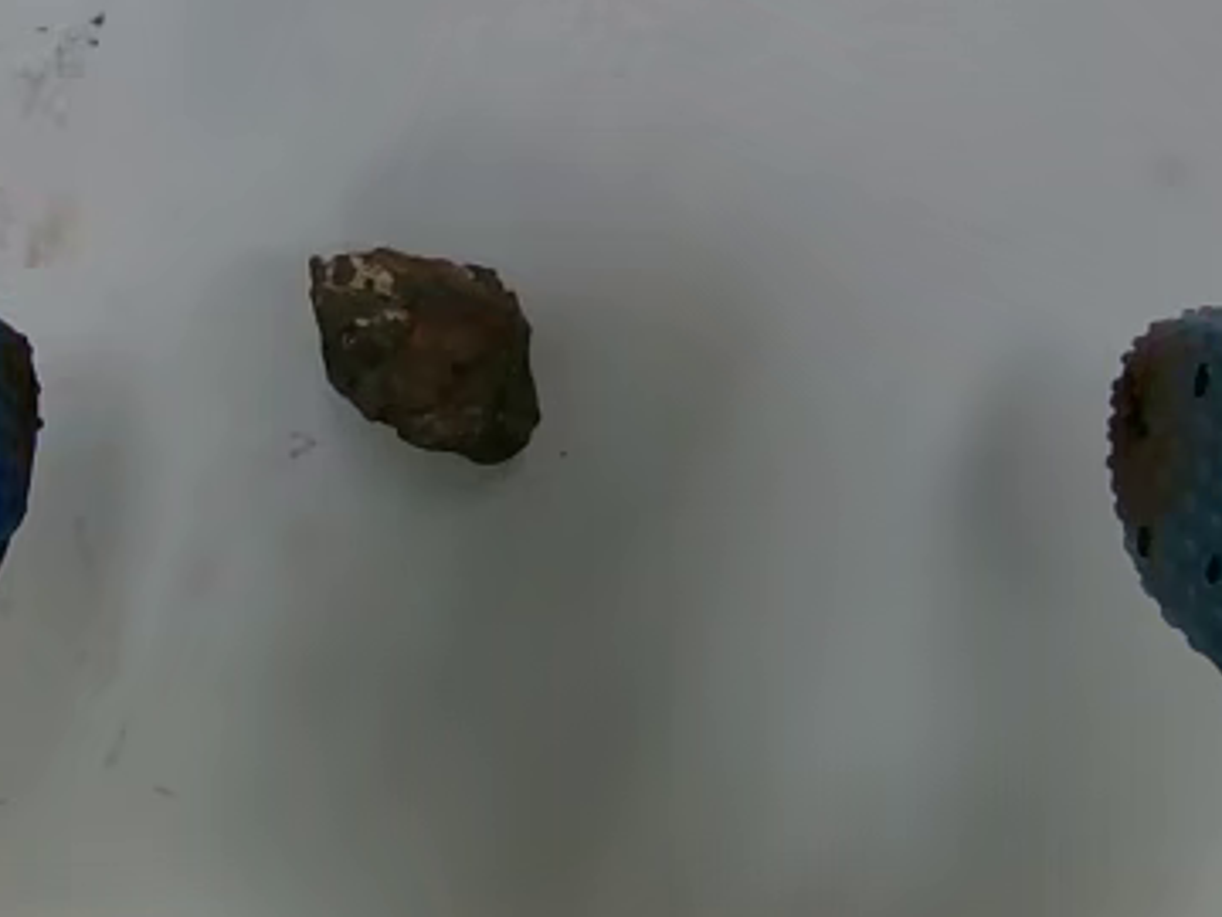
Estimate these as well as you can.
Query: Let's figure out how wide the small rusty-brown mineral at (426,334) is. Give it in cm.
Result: 2.0
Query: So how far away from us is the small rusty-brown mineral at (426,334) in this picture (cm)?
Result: 13.1
